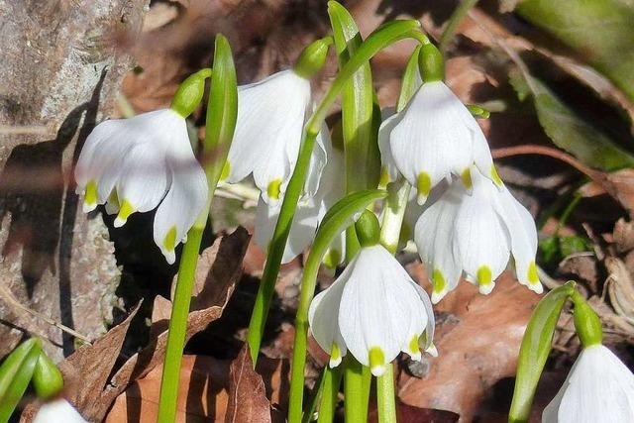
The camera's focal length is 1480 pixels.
[INFO] the drooping flower head @ (144, 174) camera range: 10.3 inches
[INFO] the white petal @ (268, 130) range from camera: 10.9 inches
[INFO] estimated depth of the green stem @ (303, 160): 10.7 inches
[INFO] the narrow green leaf @ (220, 111) distance from viewpoint: 10.2 inches
[INFO] the point at (67, 257) z-depth: 14.3 inches
[INFO] the point at (515, 211) depth estimate: 11.0 inches
[INFO] the point at (75, 256) z distance from camera: 14.4 inches
